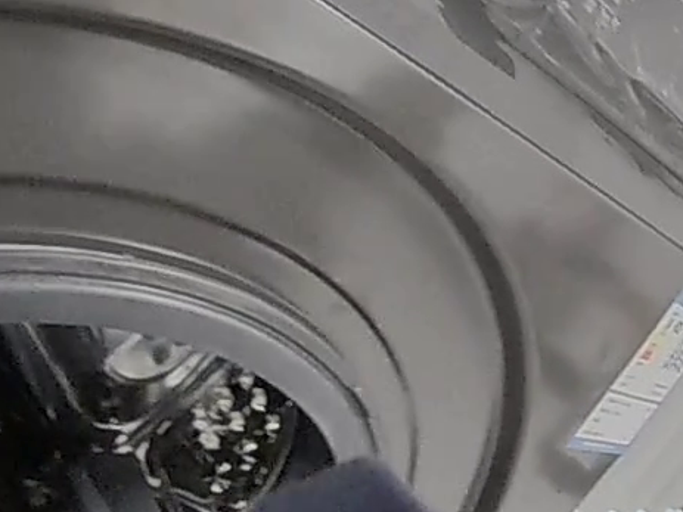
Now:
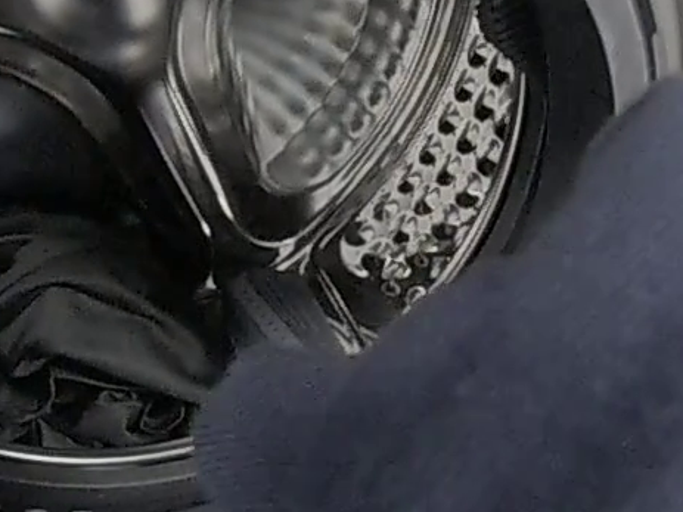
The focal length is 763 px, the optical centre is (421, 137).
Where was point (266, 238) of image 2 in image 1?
[106, 421]
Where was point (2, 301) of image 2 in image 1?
out of view
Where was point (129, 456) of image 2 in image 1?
out of view
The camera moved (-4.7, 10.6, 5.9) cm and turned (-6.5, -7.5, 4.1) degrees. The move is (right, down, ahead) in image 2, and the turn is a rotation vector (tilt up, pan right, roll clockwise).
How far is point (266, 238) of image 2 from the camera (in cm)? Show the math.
Same point in image 1: (106, 421)
Lens distortion: too large to triangulate
Estimated depth ≈ 56.6 cm
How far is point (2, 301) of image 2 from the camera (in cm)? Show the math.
Same point in image 1: out of view, so can't triangulate
Estimated depth ≈ 33.7 cm
